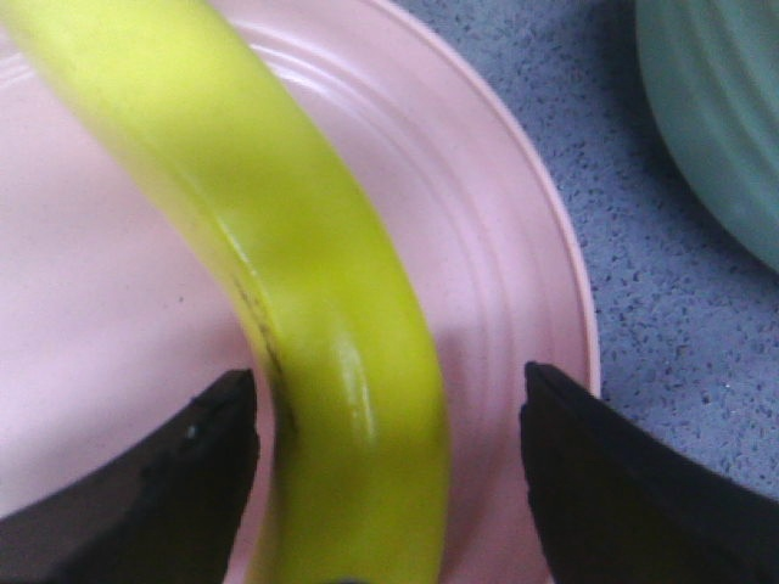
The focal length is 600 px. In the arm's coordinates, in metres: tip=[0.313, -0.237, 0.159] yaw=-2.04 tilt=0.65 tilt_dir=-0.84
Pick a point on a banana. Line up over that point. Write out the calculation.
Banana: pixel (158, 76)
Spot straight below the gripper: (388, 438)
Gap right in the picture ≈ -0.048 m
Gap up in the picture ≈ 0.061 m
Picture right, in the arm's axes = (cos(yaw), sin(yaw)) = (cos(-2.04), sin(-2.04)) = (-0.452, -0.892)
Picture up, in the arm's axes = (-sin(yaw), cos(yaw)) = (0.892, -0.452)
Move = gap right × picture right + gap up × picture up = -0.048 × (-0.452, -0.892) + 0.061 × (0.892, -0.452) = (0.076, 0.015) m
Goal = tip + move = (0.313, -0.237) + (0.076, 0.015) = (0.389, -0.222) m
Distance to move = √(0.076² + 0.015²) = 0.077 m
Lined up already (within 0.02 m)? 0.077 ≥ 0.02, so no
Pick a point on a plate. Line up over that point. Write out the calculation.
Plate: pixel (117, 327)
Spot straight below the gripper: (388, 438)
Gap right in the picture ≈ -0.056 m
Gap up in the picture ≈ 0.023 m
Picture right, in the arm's axes = (cos(yaw), sin(yaw)) = (cos(-2.04), sin(-2.04)) = (-0.452, -0.892)
Picture up, in the arm's axes = (-sin(yaw), cos(yaw)) = (0.892, -0.452)
Move = gap right × picture right + gap up × picture up = -0.056 × (-0.452, -0.892) + 0.023 × (0.892, -0.452) = (0.046, 0.040) m
Goal = tip + move = (0.313, -0.237) + (0.046, 0.040) = (0.359, -0.197) m
Distance to move = √(0.046² + 0.040²) = 0.061 m
Lined up already (within 0.02 m)? 0.061 ≥ 0.02, so no
